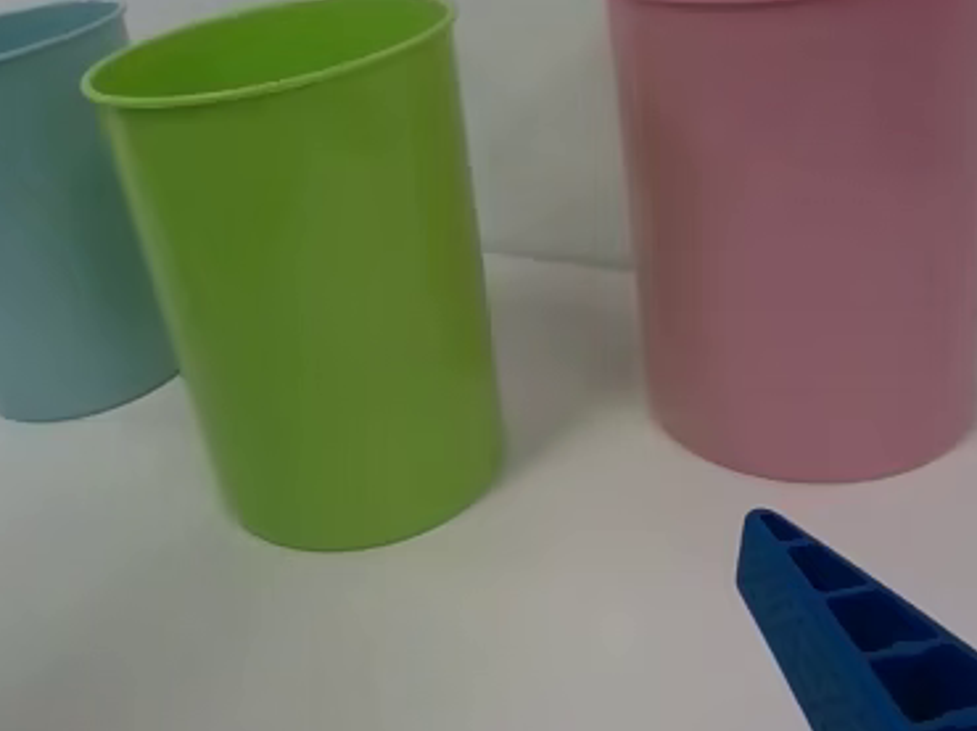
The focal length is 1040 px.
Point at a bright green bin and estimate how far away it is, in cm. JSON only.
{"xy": [312, 267], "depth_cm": 40.2}
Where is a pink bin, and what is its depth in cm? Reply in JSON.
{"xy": [811, 183], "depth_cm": 36.9}
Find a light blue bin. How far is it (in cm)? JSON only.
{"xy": [14, 204], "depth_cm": 55.7}
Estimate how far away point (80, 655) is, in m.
0.445
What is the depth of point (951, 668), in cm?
11.5
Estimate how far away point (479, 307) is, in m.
0.457
